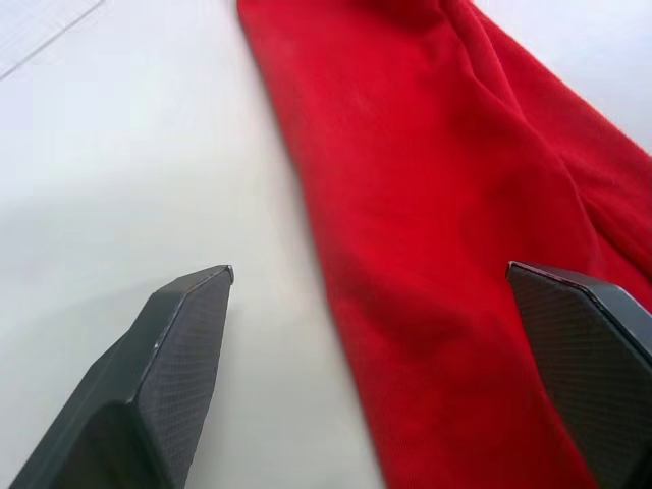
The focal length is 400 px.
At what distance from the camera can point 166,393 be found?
0.204 ft

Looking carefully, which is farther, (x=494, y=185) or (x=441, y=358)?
(x=494, y=185)

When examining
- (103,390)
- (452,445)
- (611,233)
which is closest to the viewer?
(103,390)

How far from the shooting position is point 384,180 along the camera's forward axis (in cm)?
12.8

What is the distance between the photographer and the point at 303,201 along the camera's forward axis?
136 mm

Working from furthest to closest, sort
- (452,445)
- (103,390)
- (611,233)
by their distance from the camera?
1. (611,233)
2. (452,445)
3. (103,390)

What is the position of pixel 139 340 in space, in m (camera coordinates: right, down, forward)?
(-0.030, 0.016, 0.063)

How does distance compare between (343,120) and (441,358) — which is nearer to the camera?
(441,358)

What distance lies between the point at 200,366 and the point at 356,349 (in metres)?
0.039

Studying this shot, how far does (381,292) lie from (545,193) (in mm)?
67

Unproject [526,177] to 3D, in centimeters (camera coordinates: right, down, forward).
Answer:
(6.5, -2.1, 13.0)

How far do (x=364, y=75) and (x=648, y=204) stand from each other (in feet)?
0.357

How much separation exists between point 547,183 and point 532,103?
0.049 meters

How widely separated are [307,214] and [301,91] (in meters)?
0.049

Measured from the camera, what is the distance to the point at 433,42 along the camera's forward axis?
0.172m

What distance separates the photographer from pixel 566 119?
0.150 meters

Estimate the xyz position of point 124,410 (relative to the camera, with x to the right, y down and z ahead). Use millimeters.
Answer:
(-28, 23, 55)

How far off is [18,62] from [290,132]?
4.73 inches

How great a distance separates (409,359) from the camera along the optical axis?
9.5 cm

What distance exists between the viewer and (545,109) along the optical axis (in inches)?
6.08

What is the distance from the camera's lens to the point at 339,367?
104 mm

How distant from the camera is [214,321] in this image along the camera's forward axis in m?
0.085

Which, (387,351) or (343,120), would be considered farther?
(343,120)
